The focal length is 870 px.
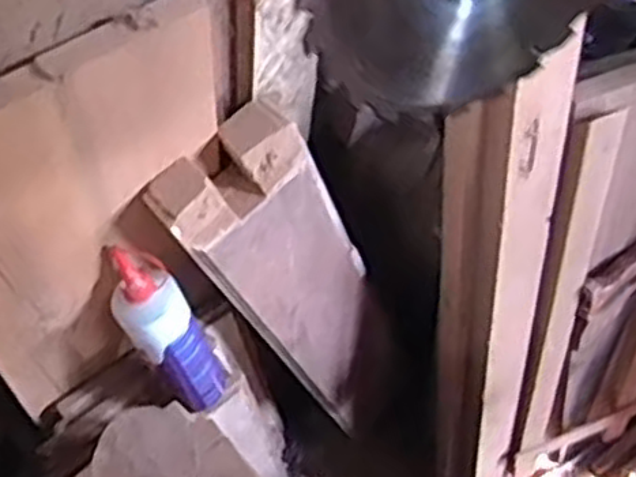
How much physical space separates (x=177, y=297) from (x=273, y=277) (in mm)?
104

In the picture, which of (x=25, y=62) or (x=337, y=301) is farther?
(x=337, y=301)

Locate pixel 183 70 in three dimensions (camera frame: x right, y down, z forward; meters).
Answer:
(-0.105, -0.131, 0.675)

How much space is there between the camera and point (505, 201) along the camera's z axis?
34.41 inches

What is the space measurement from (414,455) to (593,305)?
0.555m

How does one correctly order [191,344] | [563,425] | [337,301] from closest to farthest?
[191,344]
[337,301]
[563,425]

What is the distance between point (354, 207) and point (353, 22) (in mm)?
719

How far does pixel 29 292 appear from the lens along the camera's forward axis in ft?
2.556

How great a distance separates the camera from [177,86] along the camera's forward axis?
2.268 ft

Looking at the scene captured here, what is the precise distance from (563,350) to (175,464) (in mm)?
599

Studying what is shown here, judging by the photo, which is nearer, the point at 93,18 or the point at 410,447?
the point at 93,18

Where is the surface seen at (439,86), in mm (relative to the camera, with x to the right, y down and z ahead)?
(59, -74, 425)

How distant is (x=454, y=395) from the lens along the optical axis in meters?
1.181

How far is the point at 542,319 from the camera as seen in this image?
1091 mm

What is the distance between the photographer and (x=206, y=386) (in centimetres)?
94.7

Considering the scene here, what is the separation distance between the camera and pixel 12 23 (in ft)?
1.941

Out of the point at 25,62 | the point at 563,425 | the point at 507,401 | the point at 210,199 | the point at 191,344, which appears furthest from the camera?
the point at 563,425

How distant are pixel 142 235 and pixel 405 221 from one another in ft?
1.385

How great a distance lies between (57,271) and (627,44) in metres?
0.663

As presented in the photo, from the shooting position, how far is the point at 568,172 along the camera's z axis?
2.956 feet

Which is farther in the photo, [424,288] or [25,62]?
[424,288]

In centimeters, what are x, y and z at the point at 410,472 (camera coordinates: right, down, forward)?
(16.2, 40.9, 152.5)

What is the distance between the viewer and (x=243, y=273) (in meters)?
0.860
